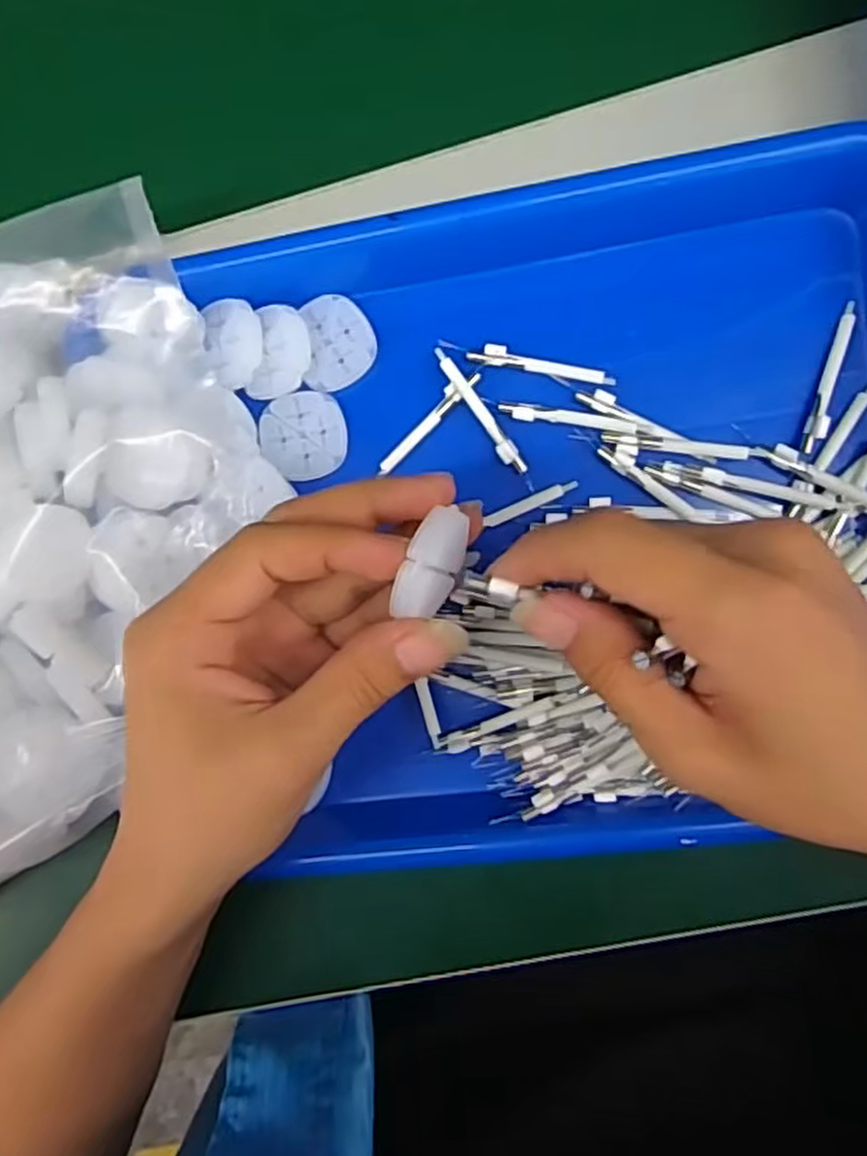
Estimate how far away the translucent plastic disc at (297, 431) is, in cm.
30.8
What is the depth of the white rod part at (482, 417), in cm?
29.8
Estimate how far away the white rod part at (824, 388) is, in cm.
28.2
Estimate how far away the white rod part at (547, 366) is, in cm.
29.7
